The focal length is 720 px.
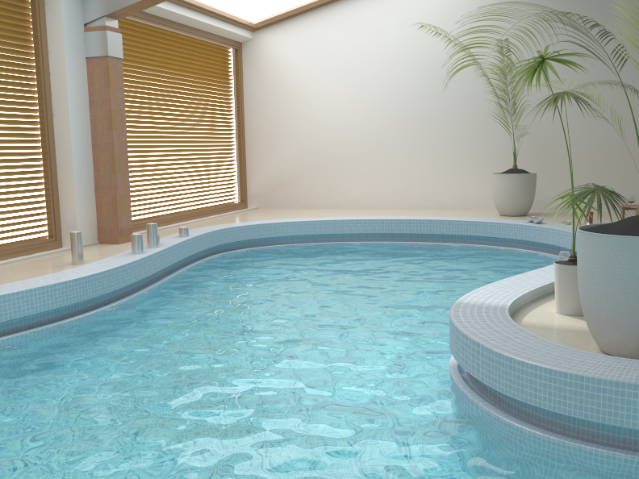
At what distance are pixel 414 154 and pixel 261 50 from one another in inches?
132

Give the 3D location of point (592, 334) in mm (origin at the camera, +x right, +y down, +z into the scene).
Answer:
(1423, 494, 3735)

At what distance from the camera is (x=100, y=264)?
6546 mm

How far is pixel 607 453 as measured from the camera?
123 inches

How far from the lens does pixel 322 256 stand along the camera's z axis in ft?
29.3

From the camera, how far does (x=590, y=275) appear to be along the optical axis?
142 inches

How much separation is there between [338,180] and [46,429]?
9.62 metres

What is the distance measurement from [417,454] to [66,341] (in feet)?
9.96

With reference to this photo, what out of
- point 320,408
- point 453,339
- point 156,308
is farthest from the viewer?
point 156,308

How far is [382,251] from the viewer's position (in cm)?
924

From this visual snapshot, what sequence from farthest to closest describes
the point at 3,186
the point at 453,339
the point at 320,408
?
the point at 3,186, the point at 453,339, the point at 320,408

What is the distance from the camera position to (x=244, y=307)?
20.2ft

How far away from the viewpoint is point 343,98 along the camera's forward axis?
1255cm

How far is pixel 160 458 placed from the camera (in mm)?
3154

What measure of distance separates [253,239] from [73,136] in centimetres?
284

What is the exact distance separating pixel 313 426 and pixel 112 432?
98cm

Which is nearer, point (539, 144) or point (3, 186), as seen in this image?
point (3, 186)

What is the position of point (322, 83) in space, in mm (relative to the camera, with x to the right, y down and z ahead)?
(48, -2744, 12635)

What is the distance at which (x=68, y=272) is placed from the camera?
6094 mm

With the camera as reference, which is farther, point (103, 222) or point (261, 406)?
point (103, 222)

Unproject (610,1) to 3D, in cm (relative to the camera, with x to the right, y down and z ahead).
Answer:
(445, -365, 1106)

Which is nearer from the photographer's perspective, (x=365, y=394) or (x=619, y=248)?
(x=619, y=248)

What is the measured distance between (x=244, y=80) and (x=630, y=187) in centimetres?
682
